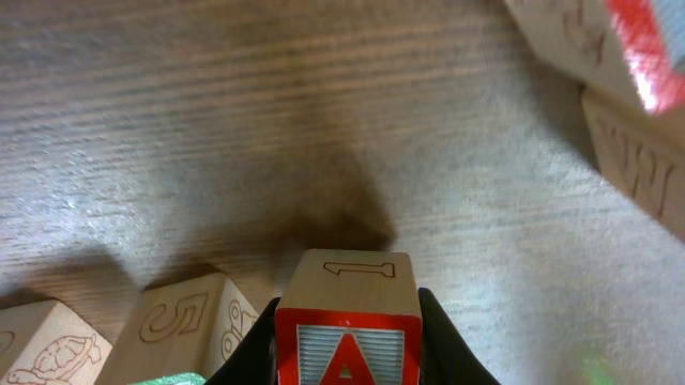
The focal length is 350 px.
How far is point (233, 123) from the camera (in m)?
0.077
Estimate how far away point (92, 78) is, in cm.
7.0
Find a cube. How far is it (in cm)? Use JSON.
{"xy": [194, 317], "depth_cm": 9.4}
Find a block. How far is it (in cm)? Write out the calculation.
Pixel: (348, 310)
Edges: (275, 317), (421, 317)
Apparent span = 421 - 275 = 146 px
Real span ≈ 3.0 cm
Distance = focal length * real span / apparent span = 350 * 3.0 / 146 = 7.2 cm
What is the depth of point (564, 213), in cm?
9.8
